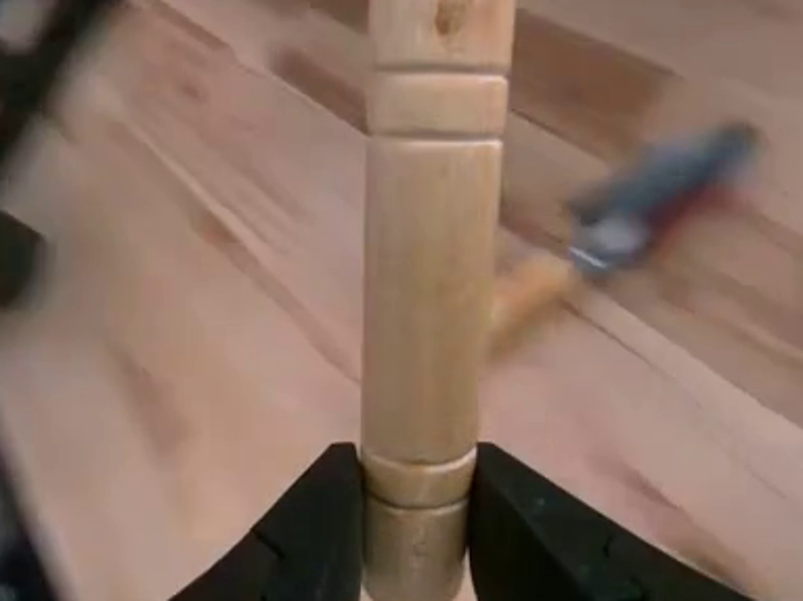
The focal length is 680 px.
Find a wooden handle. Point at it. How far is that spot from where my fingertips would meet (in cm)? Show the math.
Where the fingertips would meet: pixel (423, 466), depth ≈ 10.9 cm
Wooden handle: pixel (432, 248), depth ≈ 8.1 cm
Forward = object depth − fingertip depth = 8.1 − 10.9 = -2.8 cm
Right of the fingertips ≈ -0.2 cm
Down from the fingertips ≈ -3.1 cm
Straight-line distance = √(forward² + right² + down²) = √((-2.8)² + (-0.2)² + (-3.1)²) = 4.2 cm
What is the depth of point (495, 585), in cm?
8.5
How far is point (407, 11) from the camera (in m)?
0.075
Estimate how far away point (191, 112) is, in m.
0.450
